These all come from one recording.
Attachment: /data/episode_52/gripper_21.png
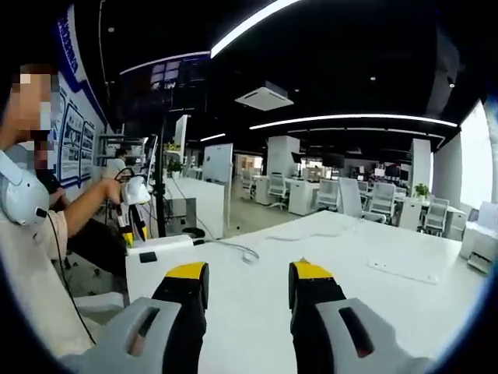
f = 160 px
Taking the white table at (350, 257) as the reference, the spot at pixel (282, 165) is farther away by 14.7 feet.
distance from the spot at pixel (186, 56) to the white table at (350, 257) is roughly 3.8 feet
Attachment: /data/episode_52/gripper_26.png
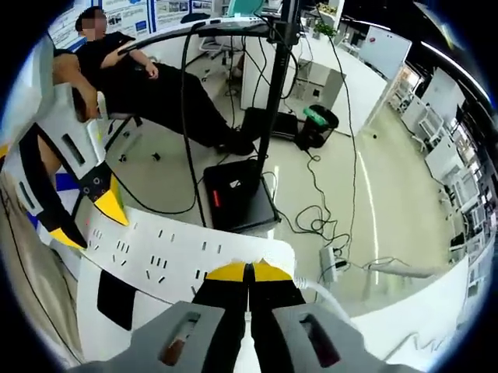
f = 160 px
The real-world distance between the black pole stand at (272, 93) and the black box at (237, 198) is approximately 2.1 feet.
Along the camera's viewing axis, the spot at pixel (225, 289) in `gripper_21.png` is 1.0 feet out.
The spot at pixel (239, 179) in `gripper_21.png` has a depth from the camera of 17.4 feet.
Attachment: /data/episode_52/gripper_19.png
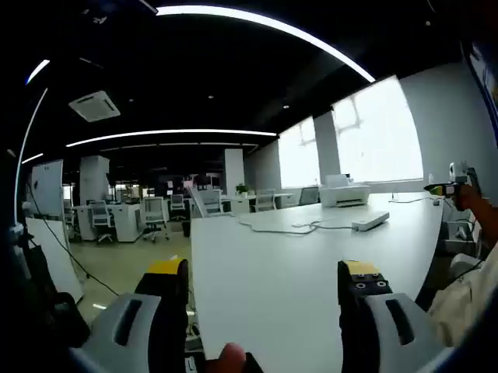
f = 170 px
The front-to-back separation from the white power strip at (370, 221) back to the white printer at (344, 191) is 2.3 feet.
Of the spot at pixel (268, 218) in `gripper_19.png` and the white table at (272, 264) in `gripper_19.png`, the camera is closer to the white table at (272, 264) in `gripper_19.png`.
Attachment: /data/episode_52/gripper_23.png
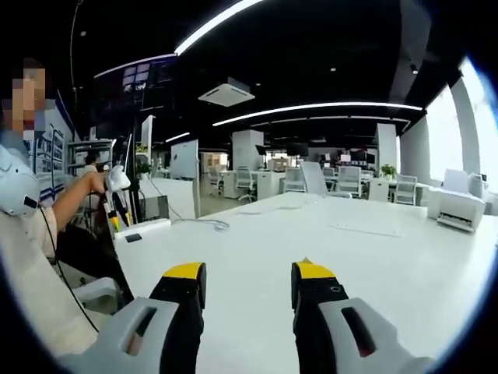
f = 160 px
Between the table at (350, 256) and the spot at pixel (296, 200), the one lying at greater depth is the spot at pixel (296, 200).
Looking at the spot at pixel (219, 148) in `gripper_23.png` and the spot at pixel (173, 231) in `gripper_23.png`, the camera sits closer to the spot at pixel (173, 231) in `gripper_23.png`.
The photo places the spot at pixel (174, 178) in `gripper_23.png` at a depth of 9.3 feet.
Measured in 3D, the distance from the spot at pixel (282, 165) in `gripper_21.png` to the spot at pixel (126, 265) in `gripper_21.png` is 16.1 feet.
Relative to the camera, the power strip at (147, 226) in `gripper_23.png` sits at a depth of 1.6 feet.
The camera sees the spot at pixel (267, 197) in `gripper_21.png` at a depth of 14.3 feet.
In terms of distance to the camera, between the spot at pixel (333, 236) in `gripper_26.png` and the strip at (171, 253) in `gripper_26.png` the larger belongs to the spot at pixel (333, 236) in `gripper_26.png`.
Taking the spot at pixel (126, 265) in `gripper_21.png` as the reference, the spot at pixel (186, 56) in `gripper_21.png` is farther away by 0.9 feet.
